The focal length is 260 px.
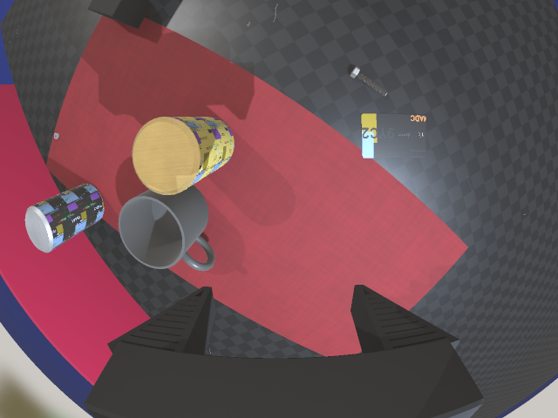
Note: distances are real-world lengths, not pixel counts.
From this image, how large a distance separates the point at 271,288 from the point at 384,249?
0.559 feet

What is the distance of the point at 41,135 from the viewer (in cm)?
31.9

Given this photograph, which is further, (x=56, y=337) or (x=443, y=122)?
(x=56, y=337)

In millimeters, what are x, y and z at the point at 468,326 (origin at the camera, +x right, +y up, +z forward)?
(370, -230, 381)

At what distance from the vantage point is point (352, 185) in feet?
1.03

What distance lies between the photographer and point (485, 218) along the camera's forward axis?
0.31m

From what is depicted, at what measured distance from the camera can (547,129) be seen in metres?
0.25

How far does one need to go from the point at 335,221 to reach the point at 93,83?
0.40 m

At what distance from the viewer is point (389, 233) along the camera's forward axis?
0.33 metres

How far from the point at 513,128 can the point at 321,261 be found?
13.97 inches

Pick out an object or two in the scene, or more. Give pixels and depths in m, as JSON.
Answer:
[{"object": "can", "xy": [180, 151], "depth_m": 0.192}, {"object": "mug", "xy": [162, 231], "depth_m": 0.349}, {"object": "bolt", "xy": [368, 81], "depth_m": 0.264}]

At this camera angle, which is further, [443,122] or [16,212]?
[16,212]

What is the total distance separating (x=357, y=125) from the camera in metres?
0.29

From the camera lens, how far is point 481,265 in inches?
13.24

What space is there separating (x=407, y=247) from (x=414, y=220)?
0.04 metres

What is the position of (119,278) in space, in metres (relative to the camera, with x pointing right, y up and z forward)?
(-0.285, -0.123, 0.396)

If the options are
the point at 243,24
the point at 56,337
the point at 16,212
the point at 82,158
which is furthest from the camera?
the point at 16,212

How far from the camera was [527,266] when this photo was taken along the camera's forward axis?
1.088ft
